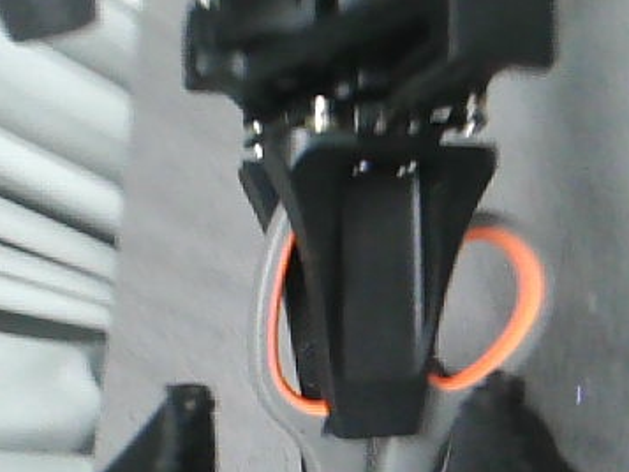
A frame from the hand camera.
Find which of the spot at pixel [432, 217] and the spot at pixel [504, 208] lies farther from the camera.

the spot at pixel [504, 208]

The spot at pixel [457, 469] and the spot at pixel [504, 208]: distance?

approximately 41.6 cm

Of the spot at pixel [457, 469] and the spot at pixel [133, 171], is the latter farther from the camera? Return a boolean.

true

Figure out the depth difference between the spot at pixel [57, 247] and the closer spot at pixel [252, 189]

approximately 54.1 cm

